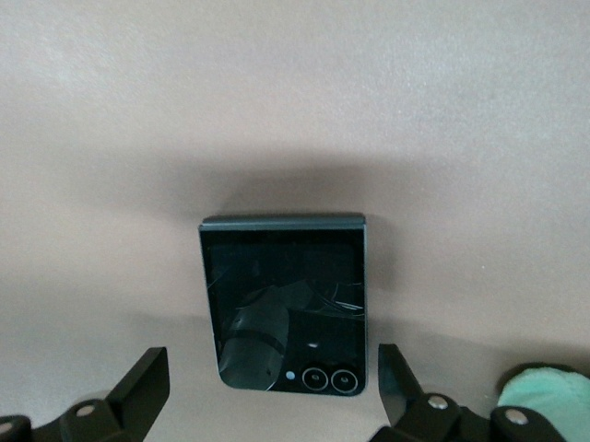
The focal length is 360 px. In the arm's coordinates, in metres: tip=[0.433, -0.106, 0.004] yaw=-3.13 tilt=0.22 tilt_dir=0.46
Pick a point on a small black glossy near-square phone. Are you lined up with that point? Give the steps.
Small black glossy near-square phone: at (284, 308)
Spot straight below the gripper: (273, 352)
Gap right in the image: about 0.006 m
Gap up in the image: about 0.023 m
Image right, in the arm's axes = (cos(yaw), sin(yaw)) = (cos(-3.13), sin(-3.13)) = (-1.000, -0.012)
Image up, in the arm's axes = (-sin(yaw), cos(yaw)) = (0.012, -1.000)
Move = gap right * image right + gap up * image up = 0.006 * (-1.000, -0.012) + 0.023 * (0.012, -1.000) = (-0.006, -0.023) m
Target = tip + move = (0.433, -0.106) + (-0.006, -0.023) = (0.427, -0.129) m
Length of the move = sqrt((-0.006)^2 + (-0.023)^2) = 0.024 m
Lined up (within 0.02 m)? 0.024 >= 0.02, so no
